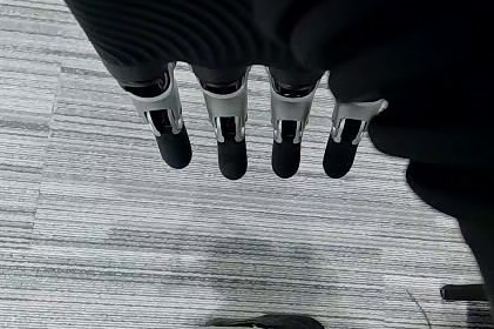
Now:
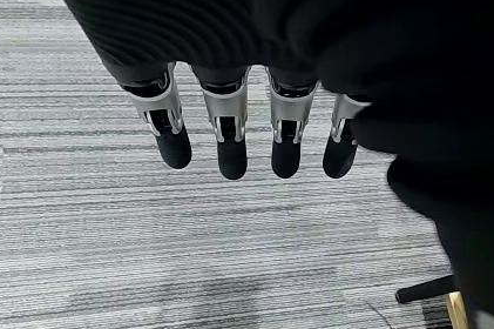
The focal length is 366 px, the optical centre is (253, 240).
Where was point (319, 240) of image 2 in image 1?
[369, 217]
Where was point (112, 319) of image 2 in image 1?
[146, 259]
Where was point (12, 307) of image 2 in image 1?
[53, 230]
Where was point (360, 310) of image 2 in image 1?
[399, 299]
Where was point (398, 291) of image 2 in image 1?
[444, 287]
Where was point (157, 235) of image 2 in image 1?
[202, 183]
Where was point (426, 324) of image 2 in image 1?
[467, 327]
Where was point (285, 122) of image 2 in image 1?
on the gripper
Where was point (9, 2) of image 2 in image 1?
out of view
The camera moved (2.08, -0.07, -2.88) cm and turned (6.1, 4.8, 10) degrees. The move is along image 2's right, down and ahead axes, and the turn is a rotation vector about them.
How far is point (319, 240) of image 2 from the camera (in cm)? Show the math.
In image 1: (369, 217)
Lens distortion: small
With the camera's turn undone = (369, 217) rotated by (-6.1, -4.8, -10) degrees = (334, 239)
Parallax in x = 334 - 319 = 15 px
Pixels from centre = 334 - 253 = 81 px
Depth = (focal length * move right - pixels from centre * move ahead) / parallax = (366 * 2.08 - 81 * (-2.88)) / 15 = (761.28 - (-233.28)) / 15 = 994.56 / 15 = 66.3 cm
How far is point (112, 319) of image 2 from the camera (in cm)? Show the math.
In image 1: (146, 259)
Lens distortion: small
With the camera's turn undone = (146, 259) rotated by (-6.1, -4.8, -10) degrees = (119, 321)
Parallax in x = 119 - 112 = 7 px, too small to triangulate
Depth by eye ~ 57.2 cm
